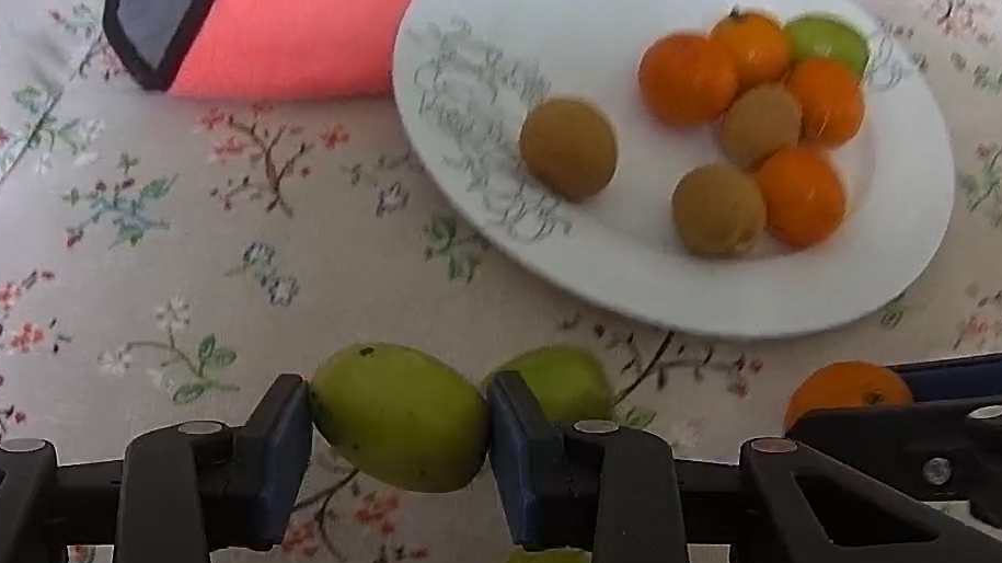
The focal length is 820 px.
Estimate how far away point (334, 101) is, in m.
0.290
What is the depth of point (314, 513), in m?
0.188
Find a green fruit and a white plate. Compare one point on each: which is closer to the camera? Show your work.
Green fruit: at (406, 421), depth ≈ 13.3 cm
White plate: at (546, 10), depth ≈ 30.4 cm
Comparison: 13.3 < 30.4
Closer: green fruit
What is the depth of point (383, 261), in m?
0.240
